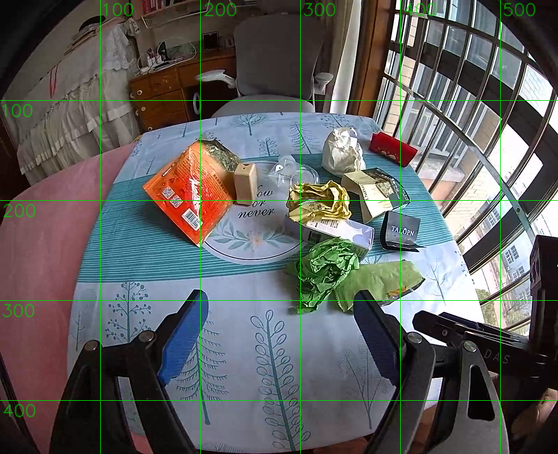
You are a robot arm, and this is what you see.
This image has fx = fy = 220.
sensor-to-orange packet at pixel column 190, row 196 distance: 26.2 centimetres.
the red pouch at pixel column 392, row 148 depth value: 36.8 centimetres.
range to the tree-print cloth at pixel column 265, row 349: 20.8 centimetres.
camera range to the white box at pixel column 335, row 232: 25.1 centimetres.
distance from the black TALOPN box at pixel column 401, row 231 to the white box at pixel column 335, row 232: 10.7 centimetres.
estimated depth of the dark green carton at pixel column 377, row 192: 28.0 centimetres.
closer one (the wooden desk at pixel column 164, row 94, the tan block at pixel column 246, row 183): The tan block.
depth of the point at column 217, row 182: 29.0 centimetres.
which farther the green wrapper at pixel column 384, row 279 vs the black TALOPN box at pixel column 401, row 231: The black TALOPN box.
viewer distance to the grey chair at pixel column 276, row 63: 83.0 centimetres.
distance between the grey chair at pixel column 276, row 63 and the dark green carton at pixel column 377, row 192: 99.5 centimetres.
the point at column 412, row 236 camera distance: 26.6 centimetres.
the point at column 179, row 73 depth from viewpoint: 87.4 centimetres.
